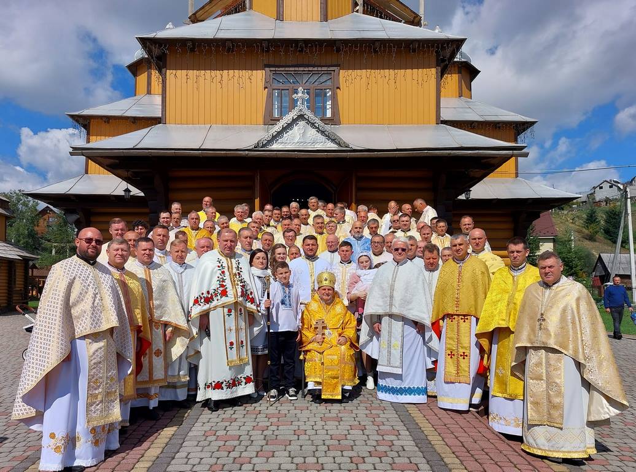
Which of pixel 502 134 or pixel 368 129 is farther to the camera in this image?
pixel 502 134

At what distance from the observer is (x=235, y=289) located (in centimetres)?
588

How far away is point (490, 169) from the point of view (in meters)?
12.0

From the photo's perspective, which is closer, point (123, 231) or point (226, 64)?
point (123, 231)

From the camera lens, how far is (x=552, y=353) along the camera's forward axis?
4.54m

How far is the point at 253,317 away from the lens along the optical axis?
6145 mm

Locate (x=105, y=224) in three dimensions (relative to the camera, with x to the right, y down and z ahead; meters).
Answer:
(-7.76, -0.44, 17.11)

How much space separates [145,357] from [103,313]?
1460mm

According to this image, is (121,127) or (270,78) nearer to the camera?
(270,78)

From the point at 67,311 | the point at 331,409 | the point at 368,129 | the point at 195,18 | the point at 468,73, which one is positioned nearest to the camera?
the point at 67,311

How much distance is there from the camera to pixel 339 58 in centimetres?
1375

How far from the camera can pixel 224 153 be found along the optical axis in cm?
1113

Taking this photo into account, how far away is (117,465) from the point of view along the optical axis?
4199 mm

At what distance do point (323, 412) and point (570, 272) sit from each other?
123 feet

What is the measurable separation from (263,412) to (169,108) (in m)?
10.6

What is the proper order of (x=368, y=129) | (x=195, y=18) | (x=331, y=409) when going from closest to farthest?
(x=331, y=409), (x=368, y=129), (x=195, y=18)

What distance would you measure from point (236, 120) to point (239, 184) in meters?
1.98

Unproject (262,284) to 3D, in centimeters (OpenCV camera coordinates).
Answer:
(-75, 66, 632)

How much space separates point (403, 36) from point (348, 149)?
181 inches

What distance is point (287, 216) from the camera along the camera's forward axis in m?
9.87

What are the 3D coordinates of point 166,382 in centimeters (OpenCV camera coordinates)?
(-182, 176, 561)

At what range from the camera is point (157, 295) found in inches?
218

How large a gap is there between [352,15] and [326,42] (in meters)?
2.71
